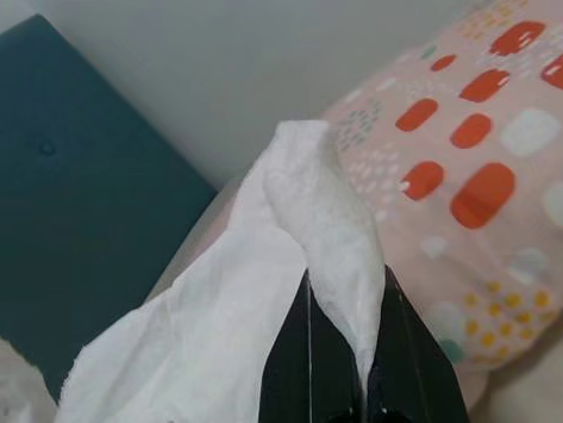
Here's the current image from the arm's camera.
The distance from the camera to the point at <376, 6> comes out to 0.80 meters.
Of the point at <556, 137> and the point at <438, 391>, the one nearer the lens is the point at <438, 391>.
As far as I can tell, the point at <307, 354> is 0.08 meters from the camera.
